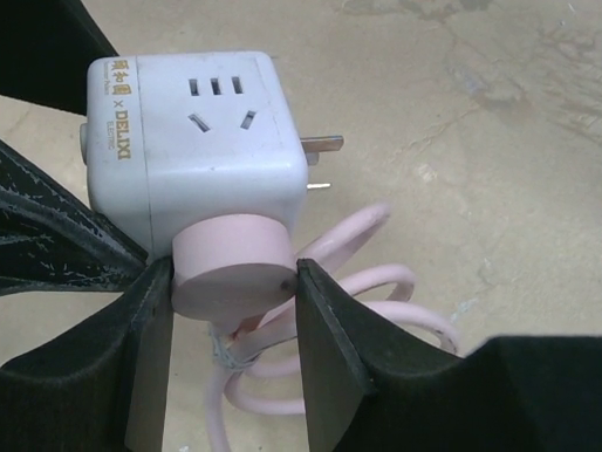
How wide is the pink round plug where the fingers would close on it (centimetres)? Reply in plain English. My estimate is 3.1cm.
